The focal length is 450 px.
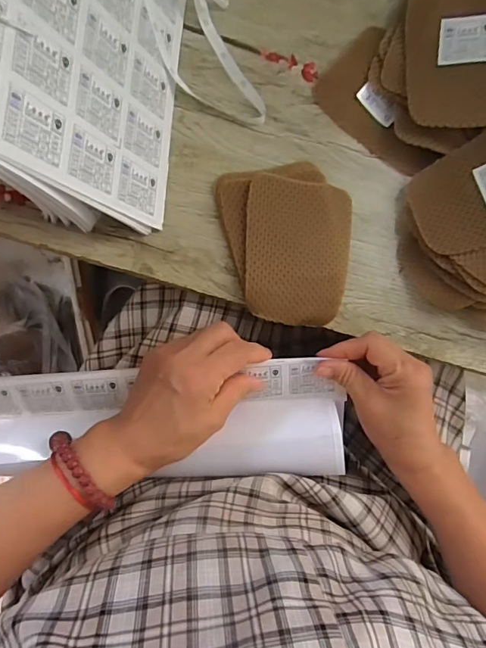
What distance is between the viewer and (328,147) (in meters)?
0.415

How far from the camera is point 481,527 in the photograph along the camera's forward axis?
1.102ft

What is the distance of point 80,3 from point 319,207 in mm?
218

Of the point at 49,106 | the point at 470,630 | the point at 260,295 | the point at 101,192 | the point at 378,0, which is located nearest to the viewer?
the point at 470,630

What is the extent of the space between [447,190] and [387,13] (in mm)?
182

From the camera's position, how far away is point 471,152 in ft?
1.272

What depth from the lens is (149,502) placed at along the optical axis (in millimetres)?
338

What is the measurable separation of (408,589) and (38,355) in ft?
1.840

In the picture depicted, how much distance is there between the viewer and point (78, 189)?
32.5 cm

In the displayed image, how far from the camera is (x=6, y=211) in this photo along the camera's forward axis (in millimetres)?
383

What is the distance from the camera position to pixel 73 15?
1.027 ft

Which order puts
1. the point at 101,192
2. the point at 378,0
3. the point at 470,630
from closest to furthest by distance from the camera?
the point at 470,630 < the point at 101,192 < the point at 378,0

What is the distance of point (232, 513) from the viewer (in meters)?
0.311

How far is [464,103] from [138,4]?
10.77 inches

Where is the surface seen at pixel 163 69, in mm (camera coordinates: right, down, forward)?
(-64, -208, 391)

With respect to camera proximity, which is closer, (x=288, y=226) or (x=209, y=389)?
(x=209, y=389)

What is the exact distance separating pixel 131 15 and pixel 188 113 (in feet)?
0.250

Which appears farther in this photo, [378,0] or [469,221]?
[378,0]

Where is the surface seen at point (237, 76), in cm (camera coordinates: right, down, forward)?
(-0.4, -21.4, 41.0)

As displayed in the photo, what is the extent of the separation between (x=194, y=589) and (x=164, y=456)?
111 millimetres

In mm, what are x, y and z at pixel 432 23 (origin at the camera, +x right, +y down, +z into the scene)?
(166, -260, 406)

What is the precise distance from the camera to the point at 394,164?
0.414 m
